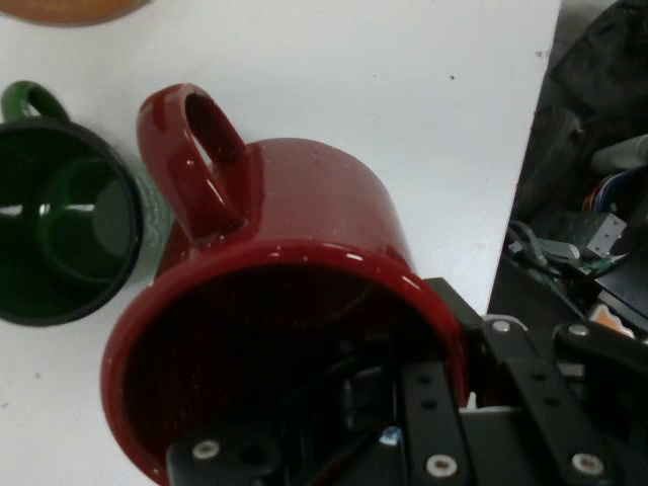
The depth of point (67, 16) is 33.0 cm.
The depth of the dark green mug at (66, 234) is 33.5 cm.
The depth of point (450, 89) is 33.9 cm.
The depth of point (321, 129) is 34.2 cm.
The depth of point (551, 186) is 78.3 cm.
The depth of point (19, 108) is 30.0 cm.
